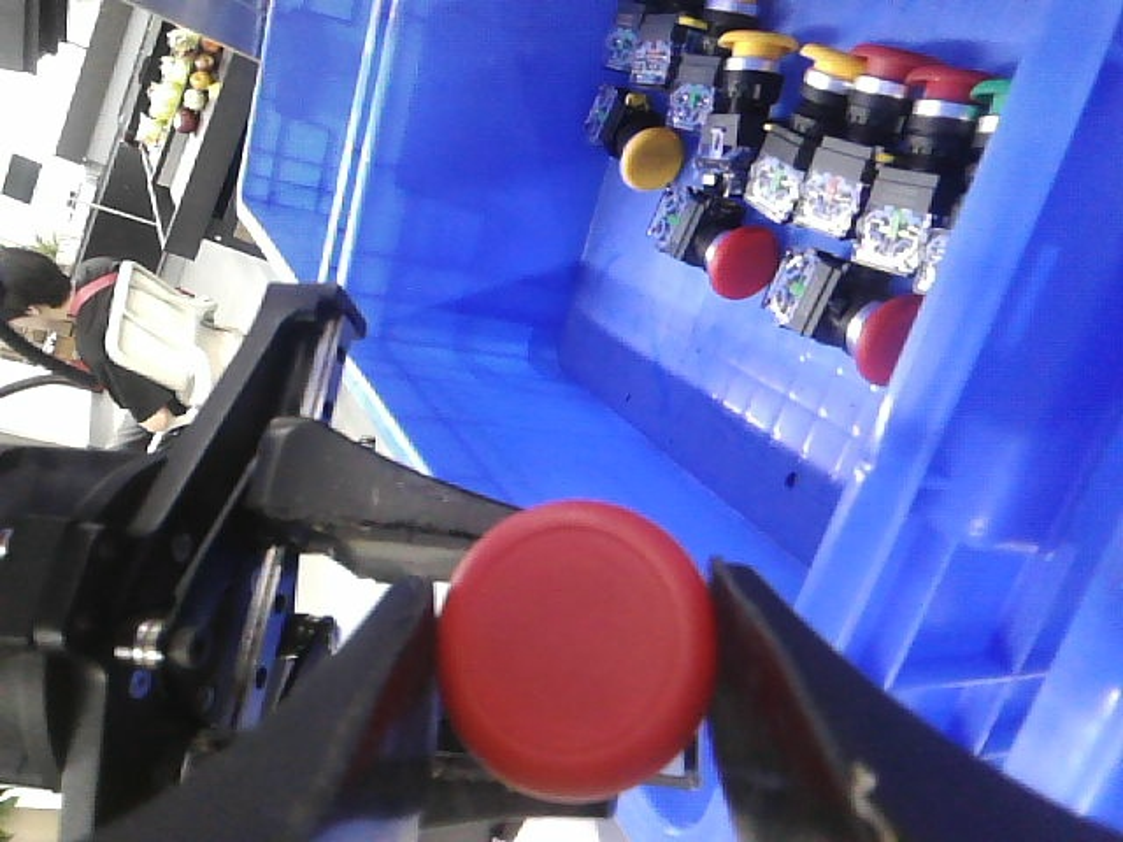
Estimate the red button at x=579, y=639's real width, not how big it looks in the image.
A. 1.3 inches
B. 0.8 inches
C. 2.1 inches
A. 1.3 inches
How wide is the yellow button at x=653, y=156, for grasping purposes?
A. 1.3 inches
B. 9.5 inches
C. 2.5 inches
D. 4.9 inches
A. 1.3 inches
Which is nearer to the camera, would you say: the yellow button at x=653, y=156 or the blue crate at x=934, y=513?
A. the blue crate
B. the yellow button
A. the blue crate
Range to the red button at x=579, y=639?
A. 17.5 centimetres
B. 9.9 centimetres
B. 9.9 centimetres
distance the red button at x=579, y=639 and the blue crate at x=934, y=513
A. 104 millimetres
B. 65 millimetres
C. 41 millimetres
A. 104 millimetres
